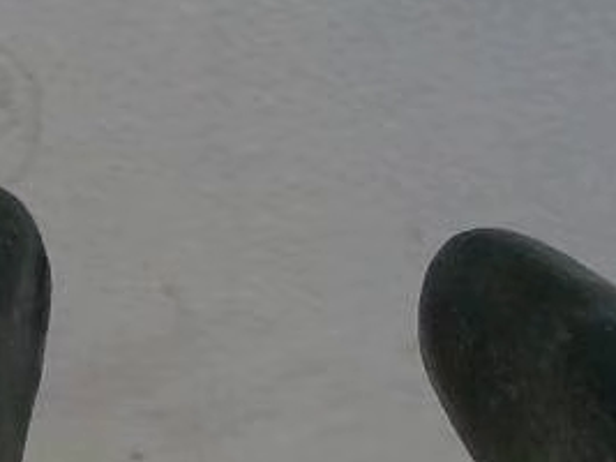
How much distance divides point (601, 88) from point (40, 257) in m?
0.204

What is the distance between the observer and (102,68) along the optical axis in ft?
0.805

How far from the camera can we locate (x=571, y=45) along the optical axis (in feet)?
0.840

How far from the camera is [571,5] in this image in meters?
0.249

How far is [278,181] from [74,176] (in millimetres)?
59

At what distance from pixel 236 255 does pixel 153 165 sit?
4.2cm

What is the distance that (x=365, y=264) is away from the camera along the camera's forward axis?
0.298 m

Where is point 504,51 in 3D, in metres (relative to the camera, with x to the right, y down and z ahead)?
(0.051, -0.048, 0.255)

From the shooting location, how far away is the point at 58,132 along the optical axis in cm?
25.6

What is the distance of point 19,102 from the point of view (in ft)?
0.818

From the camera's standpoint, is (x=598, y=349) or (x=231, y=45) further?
(x=231, y=45)

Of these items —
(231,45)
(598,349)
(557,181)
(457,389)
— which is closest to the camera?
(598,349)

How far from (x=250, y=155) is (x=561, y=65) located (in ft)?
0.287

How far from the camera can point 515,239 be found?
4.09 inches

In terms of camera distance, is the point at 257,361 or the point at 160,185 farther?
the point at 257,361

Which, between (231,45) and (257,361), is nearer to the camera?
(231,45)

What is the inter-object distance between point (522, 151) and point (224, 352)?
0.117m

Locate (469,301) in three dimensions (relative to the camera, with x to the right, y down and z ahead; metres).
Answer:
(0.017, 0.007, 0.101)

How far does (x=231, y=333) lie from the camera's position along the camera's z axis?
0.312 meters

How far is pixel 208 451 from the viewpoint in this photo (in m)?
0.349

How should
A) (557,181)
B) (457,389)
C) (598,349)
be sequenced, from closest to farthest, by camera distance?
(598,349) → (457,389) → (557,181)

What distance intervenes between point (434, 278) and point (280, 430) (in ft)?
0.803

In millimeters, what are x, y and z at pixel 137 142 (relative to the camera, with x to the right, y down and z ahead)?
(-48, -25, 261)
